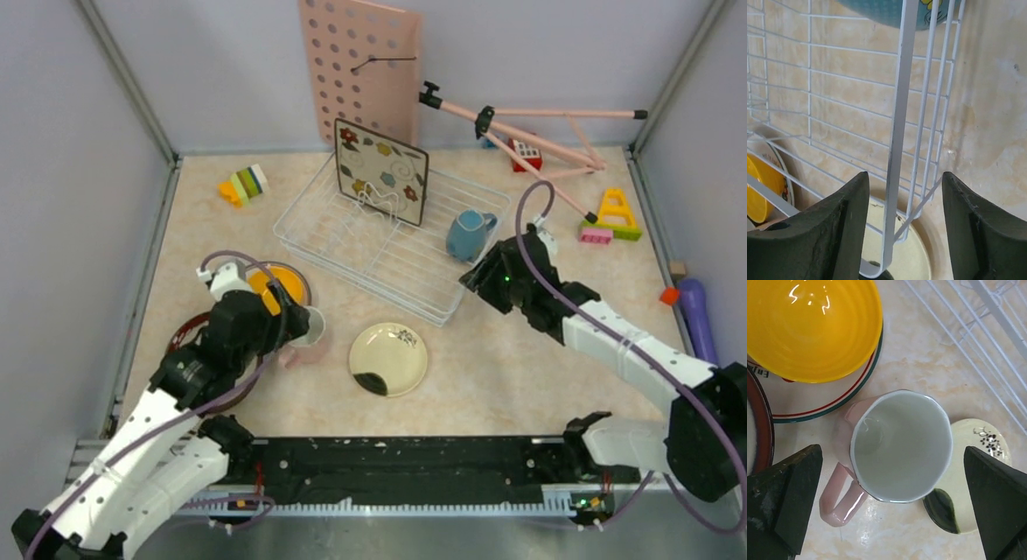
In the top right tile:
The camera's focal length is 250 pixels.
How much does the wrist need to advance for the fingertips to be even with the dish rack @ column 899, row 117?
1.1 cm
